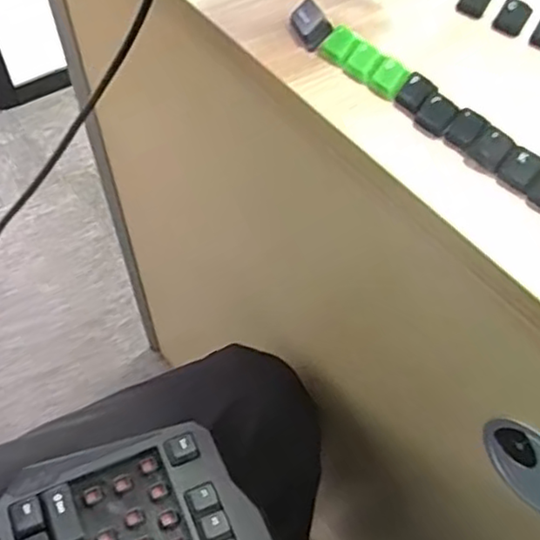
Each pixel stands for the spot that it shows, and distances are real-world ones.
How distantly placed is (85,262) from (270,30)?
941 millimetres

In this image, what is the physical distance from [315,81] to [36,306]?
0.962 m

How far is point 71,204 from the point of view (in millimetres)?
1341

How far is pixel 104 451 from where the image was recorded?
433mm

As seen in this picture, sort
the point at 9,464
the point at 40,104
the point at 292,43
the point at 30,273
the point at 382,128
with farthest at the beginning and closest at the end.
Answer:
the point at 40,104 > the point at 30,273 > the point at 9,464 > the point at 292,43 > the point at 382,128

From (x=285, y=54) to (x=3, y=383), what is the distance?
929mm

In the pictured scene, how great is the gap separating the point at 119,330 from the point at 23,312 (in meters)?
0.182

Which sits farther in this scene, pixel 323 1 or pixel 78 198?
pixel 78 198

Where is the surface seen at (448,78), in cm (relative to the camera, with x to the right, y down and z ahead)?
(10.3, -11.0, 37.7)

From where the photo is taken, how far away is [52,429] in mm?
472

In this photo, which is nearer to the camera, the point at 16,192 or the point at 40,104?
the point at 16,192

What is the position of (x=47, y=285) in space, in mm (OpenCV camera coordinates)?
(-406, 29, 1219)

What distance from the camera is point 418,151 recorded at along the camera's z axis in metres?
0.326

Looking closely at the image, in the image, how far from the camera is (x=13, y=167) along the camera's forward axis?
1.389 metres

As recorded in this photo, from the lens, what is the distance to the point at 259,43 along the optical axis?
37.2 centimetres

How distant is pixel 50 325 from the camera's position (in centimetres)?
116.9

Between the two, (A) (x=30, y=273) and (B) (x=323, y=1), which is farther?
(A) (x=30, y=273)

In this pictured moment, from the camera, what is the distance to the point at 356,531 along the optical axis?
2.961 feet

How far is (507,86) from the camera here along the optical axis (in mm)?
369

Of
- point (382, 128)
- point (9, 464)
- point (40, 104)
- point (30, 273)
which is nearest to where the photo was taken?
point (382, 128)

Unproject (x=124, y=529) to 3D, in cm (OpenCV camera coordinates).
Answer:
(-9.0, 16.0, 40.2)

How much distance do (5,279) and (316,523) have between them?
72.1cm
